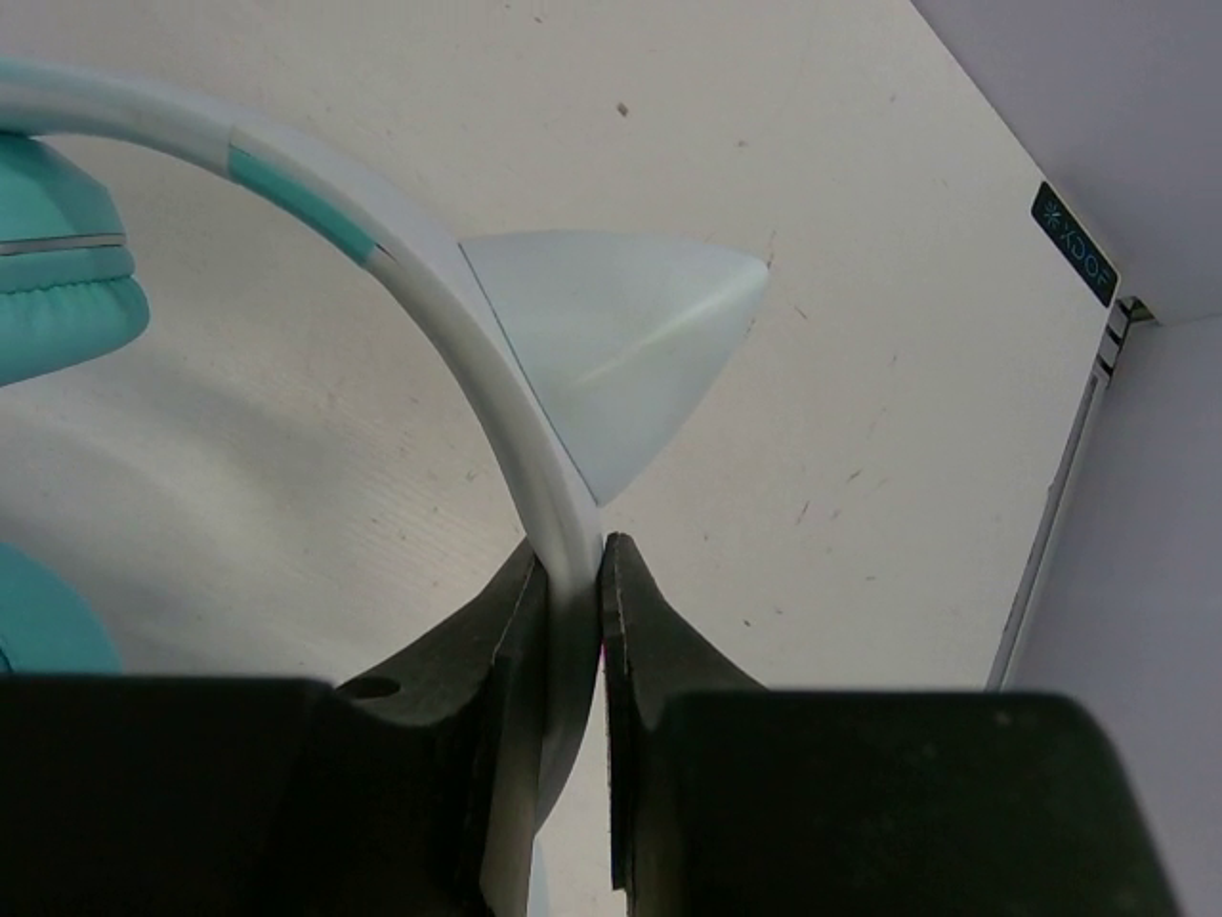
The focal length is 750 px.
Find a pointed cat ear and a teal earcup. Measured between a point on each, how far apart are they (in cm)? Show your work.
Pointed cat ear: pixel (621, 325), depth ≈ 11.6 cm
Teal earcup: pixel (73, 304), depth ≈ 11.8 cm
Offset across the image ≈ 8.7 cm
Depth offset = 11.8 - 11.6 = 0.2 cm
Straight-line distance = √(offset across the image² + depth offset²) = √(8.7² + 0.2²) = 8.7 cm
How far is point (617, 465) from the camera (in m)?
0.125
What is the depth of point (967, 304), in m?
0.488
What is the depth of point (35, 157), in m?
0.111
